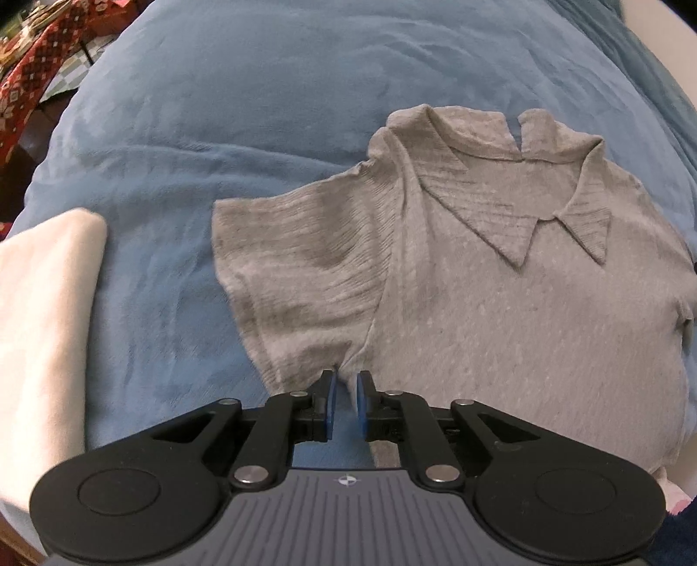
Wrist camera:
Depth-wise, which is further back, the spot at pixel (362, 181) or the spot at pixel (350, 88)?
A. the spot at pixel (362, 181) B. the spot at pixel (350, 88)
B
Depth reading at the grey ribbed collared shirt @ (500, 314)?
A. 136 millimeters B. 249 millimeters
B
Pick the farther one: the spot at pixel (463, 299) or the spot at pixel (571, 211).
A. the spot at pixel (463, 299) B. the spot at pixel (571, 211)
B
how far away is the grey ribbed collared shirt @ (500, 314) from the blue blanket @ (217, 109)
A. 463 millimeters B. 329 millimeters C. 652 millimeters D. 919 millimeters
B
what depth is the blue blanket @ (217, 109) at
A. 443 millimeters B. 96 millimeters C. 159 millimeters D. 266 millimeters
D
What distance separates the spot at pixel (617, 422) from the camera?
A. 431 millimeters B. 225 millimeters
B
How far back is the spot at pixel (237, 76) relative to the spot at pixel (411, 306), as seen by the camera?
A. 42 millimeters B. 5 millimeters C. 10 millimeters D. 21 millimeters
A
